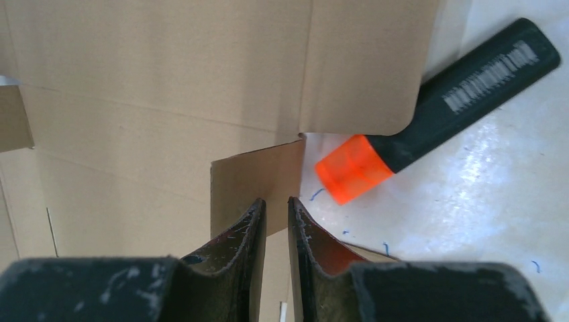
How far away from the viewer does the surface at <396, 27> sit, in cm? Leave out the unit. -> 12.1
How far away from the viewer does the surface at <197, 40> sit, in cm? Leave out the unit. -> 17.0
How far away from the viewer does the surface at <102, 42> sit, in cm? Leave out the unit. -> 19.8
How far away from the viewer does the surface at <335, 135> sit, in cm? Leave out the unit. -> 15.5
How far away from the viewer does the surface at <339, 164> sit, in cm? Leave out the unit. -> 14.3
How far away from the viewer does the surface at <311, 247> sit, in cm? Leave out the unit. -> 8.4
